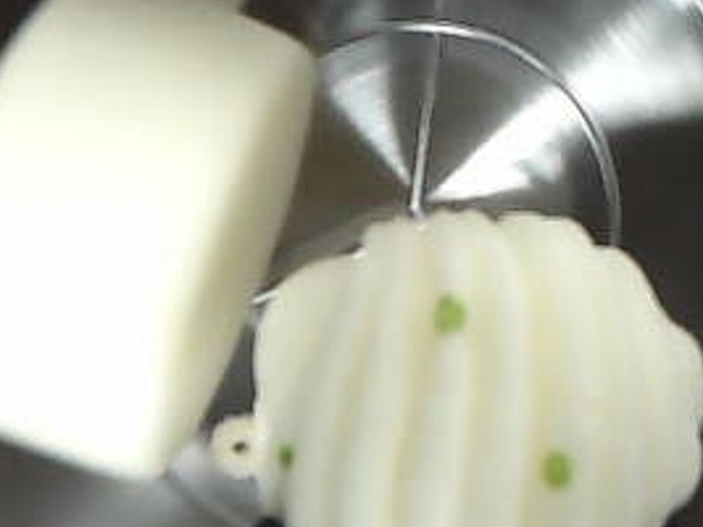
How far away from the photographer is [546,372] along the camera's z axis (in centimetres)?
10.1

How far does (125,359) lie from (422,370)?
2.14 inches

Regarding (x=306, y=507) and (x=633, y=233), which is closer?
(x=306, y=507)

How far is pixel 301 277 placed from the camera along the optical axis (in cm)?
11.5

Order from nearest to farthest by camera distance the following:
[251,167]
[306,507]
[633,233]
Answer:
[306,507], [251,167], [633,233]

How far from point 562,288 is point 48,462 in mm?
88

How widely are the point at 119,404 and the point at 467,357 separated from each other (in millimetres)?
61

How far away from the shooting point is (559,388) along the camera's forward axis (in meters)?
0.101

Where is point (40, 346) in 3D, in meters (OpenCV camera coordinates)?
(-0.036, 0.010, 0.144)

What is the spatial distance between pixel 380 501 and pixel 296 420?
0.012 m

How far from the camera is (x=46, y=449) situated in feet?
0.515

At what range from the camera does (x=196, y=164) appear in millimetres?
140

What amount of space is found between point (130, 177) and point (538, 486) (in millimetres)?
65

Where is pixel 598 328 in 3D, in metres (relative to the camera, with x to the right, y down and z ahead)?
(0.022, 0.006, 0.103)

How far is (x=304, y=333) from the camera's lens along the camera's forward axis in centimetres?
11.1

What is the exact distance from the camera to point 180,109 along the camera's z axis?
14.1 cm

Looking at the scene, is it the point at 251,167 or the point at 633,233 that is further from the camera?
the point at 633,233

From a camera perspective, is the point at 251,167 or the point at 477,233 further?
the point at 251,167

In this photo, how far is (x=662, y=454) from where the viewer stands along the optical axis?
0.103 m

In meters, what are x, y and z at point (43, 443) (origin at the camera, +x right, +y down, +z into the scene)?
(-0.039, 0.023, 0.155)

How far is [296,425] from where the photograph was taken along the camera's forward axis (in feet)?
0.348

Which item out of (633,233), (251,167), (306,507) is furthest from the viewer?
(633,233)
